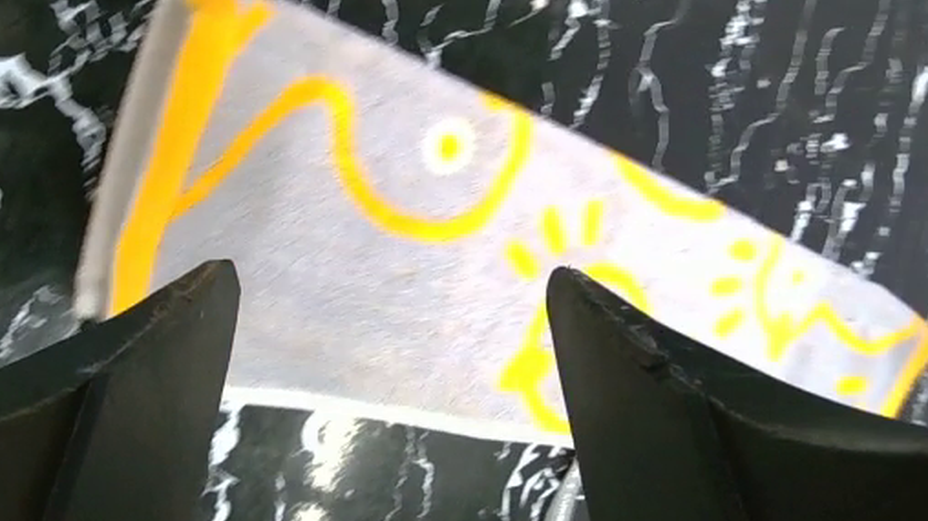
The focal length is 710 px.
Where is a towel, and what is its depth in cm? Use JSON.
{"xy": [395, 209], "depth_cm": 25.4}
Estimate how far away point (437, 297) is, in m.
0.272
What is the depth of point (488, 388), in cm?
28.9
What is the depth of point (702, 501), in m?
0.077
